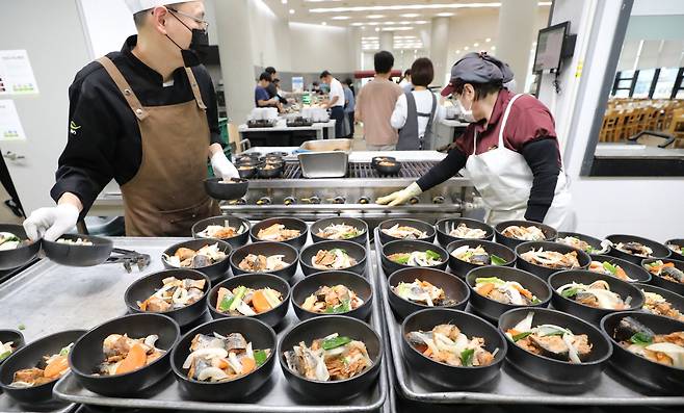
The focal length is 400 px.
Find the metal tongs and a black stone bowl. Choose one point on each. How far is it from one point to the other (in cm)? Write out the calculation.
Metal tongs: at (128, 259), depth ≈ 105.0 cm
Black stone bowl: at (554, 365), depth ≈ 66.1 cm
Offset across the image ≈ 93.1 cm
Depth offset = 105.0 - 66.1 = 38.9 cm
Distance = sqrt(offset across the image^2 + depth offset^2) = sqrt(93.1^2 + 38.9^2) = 100.9 cm
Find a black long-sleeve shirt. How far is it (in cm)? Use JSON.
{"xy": [116, 123], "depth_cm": 121.9}
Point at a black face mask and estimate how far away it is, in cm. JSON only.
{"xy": [194, 46], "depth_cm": 119.8}
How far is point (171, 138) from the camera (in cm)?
132.2
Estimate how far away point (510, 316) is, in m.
0.771
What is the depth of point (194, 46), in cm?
119.8
